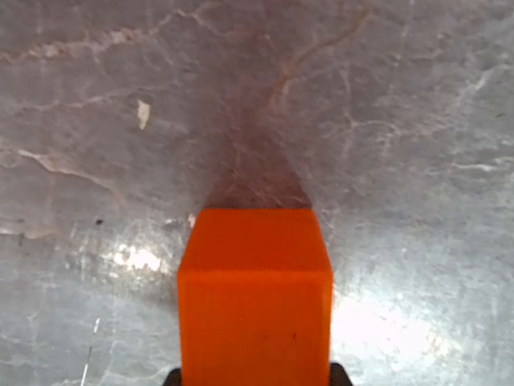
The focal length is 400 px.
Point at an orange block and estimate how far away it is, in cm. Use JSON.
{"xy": [256, 273], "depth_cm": 7.5}
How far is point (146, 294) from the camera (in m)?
0.110
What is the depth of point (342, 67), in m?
0.092
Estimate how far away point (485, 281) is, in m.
0.106
